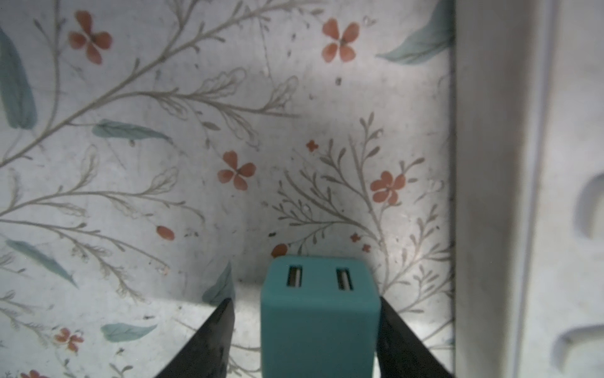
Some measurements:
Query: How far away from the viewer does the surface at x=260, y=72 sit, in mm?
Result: 72 millimeters
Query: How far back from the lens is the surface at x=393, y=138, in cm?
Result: 7.5 centimeters
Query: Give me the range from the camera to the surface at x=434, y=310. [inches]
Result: 3.7 inches
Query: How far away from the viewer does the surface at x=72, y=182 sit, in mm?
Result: 87 millimeters
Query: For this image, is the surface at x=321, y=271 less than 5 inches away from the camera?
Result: Yes
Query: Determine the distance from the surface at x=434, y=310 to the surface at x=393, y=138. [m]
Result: 0.076 meters
